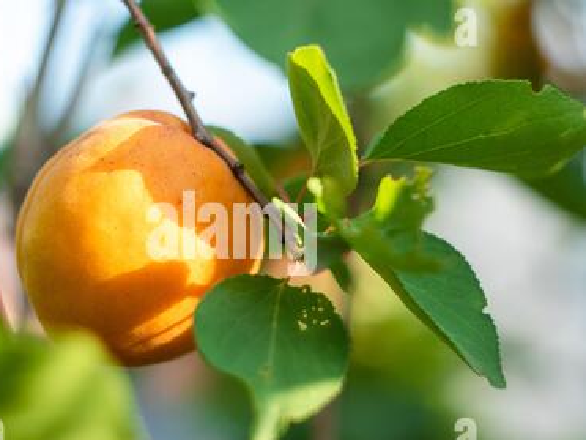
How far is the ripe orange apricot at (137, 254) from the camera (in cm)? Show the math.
Edges: (135, 110), (134, 367)
Real span ≈ 4.4 cm
Apparent span = √((135 - 134)² + (367 - 110)²) = 257 px
Focal length ≈ 1960 px
Depth = focal length × real span / apparent span = 1960 × 4.4 / 257 = 33.6 cm
